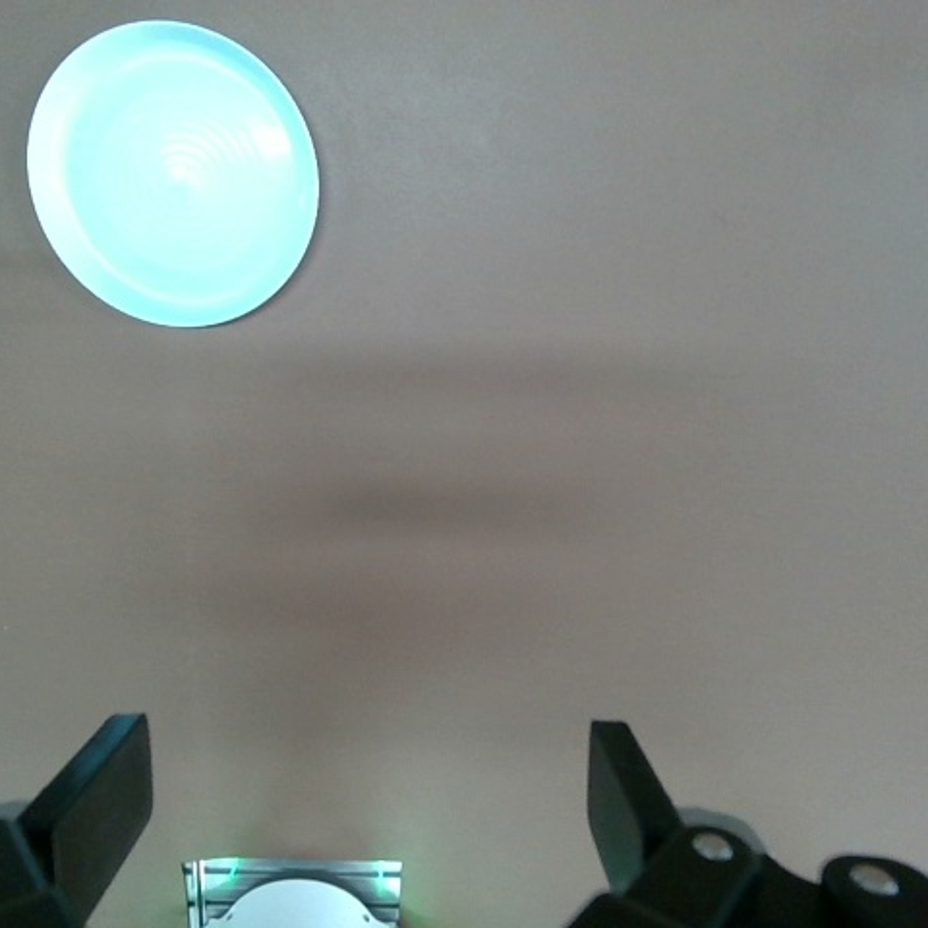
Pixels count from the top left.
[request] Which way to the plate at pixel (x=171, y=149) from the tool tip, left or right?
[reply] Left.
[request] Estimate the vertical offset, in the gripper's own frame, from the end-effector axis to the plate at pixel (x=171, y=149). (Unit: inches) Round it.
[reply] Up: 9 inches.
[request] what's the forward distance to the plate at pixel (x=171, y=149) from the fingertips along the gripper's pointing direction
(Unit: inches) Round it.
[reply] 14 inches.
